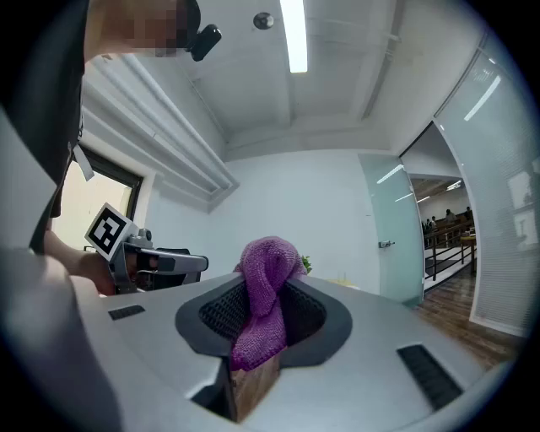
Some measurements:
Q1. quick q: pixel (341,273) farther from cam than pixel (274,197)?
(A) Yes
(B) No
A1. (B)

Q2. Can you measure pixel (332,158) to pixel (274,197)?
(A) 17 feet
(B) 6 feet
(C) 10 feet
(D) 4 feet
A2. (D)

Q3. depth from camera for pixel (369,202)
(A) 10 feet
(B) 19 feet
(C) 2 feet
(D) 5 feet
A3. (D)

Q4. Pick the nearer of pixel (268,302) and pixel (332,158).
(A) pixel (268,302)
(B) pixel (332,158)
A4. (A)

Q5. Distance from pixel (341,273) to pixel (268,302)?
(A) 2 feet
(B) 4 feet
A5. (B)

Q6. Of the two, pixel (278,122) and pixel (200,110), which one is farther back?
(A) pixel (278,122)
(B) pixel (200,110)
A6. (A)

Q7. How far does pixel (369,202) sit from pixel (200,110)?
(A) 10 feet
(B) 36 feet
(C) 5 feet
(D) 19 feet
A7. (A)

